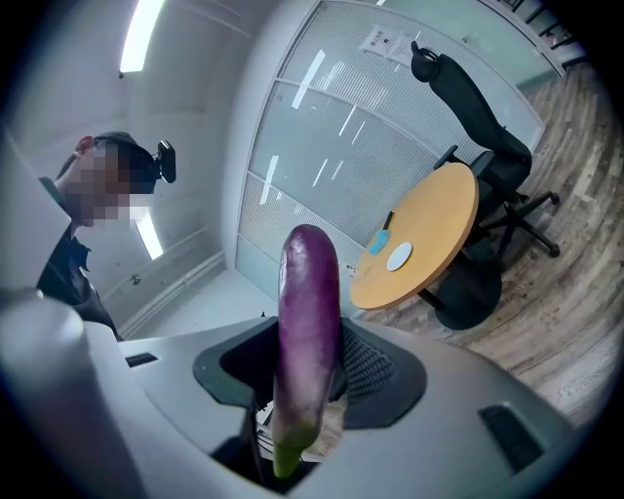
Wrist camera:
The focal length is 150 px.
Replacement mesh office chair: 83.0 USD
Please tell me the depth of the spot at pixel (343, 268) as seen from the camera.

The spot at pixel (343, 268) sits about 0.90 m away.

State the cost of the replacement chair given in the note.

83.0 USD

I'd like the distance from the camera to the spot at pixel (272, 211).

Roughly 1.82 m from the viewpoint.

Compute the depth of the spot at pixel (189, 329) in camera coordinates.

It's roughly 1.91 m from the lens.

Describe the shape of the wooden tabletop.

rounded, like a circle or oval

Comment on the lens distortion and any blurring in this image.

The view has strong fisheye distortion with dark corners, and the person's face is pixelated.

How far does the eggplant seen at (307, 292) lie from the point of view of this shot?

0.09 m from the camera.

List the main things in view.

eggplant, gripper, table, office chair, two small discs, person, glass partition

